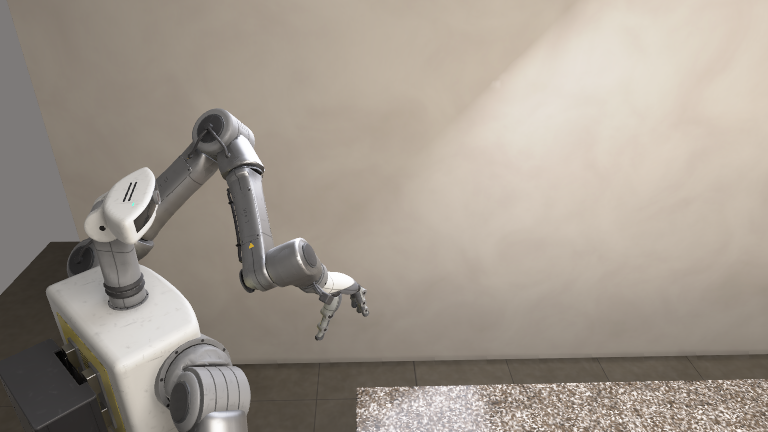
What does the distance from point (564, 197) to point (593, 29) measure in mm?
729

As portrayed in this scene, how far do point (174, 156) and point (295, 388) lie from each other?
4.191 feet

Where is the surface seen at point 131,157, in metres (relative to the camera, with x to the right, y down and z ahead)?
(-1.056, -0.245, 2.240)

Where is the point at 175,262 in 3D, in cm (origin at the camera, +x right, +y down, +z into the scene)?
(-97.4, 21.7, 250.2)

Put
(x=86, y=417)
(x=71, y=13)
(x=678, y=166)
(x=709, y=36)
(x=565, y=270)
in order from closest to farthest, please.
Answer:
(x=86, y=417), (x=71, y=13), (x=709, y=36), (x=678, y=166), (x=565, y=270)

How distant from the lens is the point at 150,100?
2127 mm

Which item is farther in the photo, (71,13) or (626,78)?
(626,78)

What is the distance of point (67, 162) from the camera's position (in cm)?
223.8

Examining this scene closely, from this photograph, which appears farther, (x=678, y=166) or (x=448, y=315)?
(x=448, y=315)

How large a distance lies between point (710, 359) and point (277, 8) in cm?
283.0

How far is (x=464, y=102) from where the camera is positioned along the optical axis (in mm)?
2187

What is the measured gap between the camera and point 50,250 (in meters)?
3.746

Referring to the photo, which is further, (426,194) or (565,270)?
(565,270)

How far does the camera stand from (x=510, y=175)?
7.736 feet

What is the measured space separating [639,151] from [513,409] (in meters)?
1.299

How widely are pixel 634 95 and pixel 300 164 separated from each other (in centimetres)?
141.7

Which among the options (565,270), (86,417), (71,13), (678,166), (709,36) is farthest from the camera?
(565,270)

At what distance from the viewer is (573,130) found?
2.268 meters

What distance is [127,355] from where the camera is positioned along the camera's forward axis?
857 millimetres

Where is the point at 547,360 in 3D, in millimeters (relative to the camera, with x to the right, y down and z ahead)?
(883, 780, 2893)

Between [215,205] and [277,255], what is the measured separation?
1.496 meters

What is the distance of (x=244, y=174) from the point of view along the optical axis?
1074mm

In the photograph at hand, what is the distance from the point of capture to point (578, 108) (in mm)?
2221
